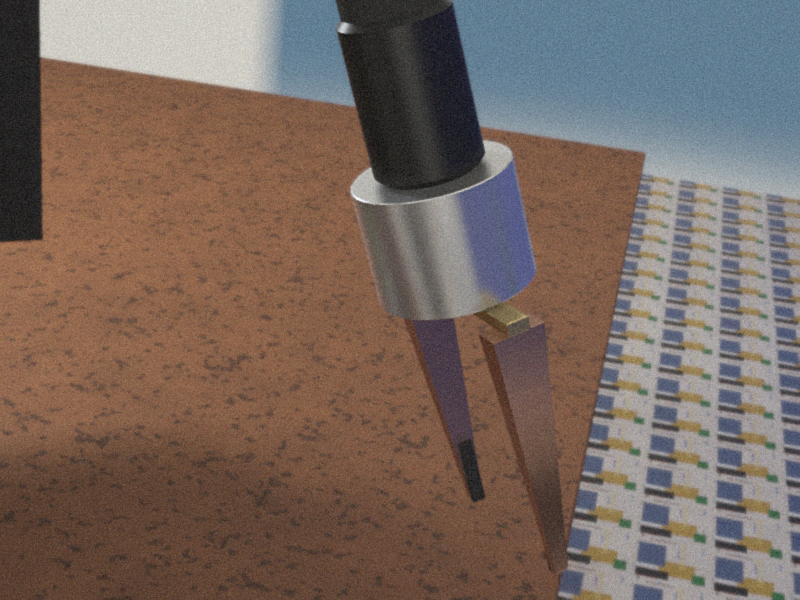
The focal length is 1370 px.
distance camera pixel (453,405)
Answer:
610 millimeters
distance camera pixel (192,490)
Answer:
1088 millimeters
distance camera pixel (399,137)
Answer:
504 millimeters
